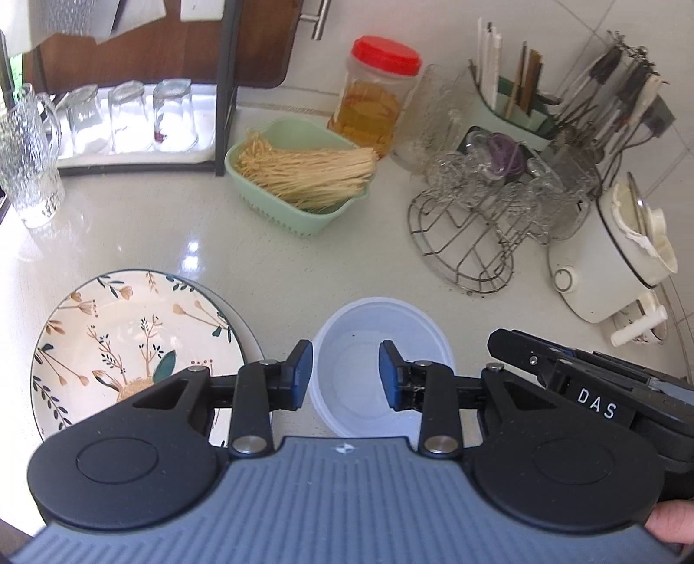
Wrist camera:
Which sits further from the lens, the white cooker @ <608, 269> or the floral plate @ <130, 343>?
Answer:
white cooker
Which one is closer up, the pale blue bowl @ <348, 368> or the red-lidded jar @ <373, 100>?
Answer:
pale blue bowl
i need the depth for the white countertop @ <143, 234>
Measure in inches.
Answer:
11.6
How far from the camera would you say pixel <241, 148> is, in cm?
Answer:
31.6
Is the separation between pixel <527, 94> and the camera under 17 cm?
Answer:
Nope.
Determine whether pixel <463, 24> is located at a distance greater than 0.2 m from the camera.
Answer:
Yep.
